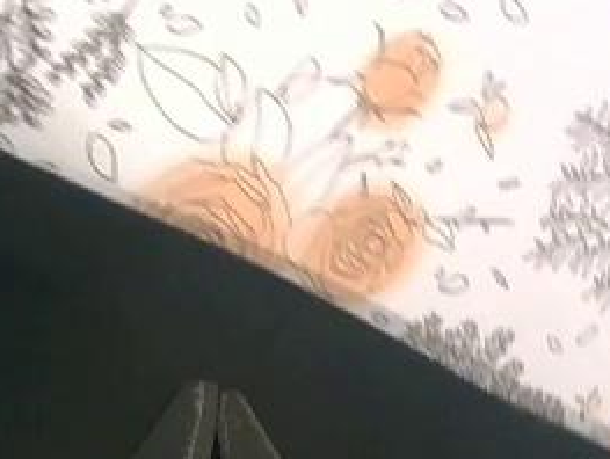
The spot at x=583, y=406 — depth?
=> 28.3 cm
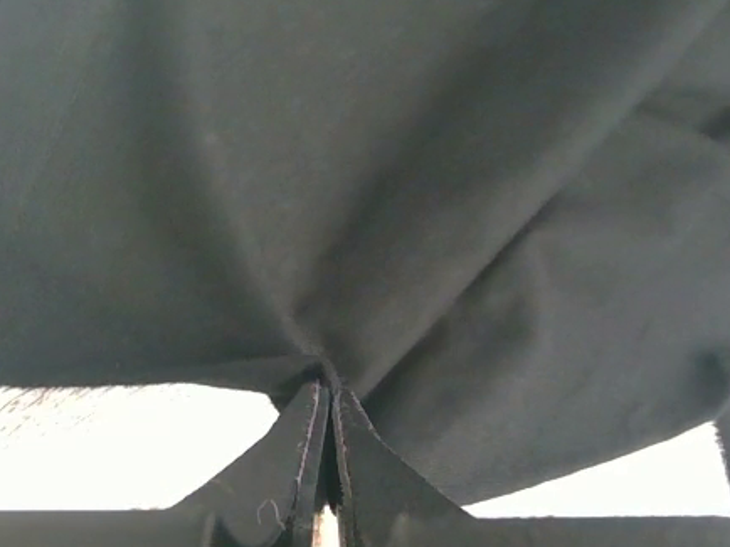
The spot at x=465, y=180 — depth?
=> 19.1 cm
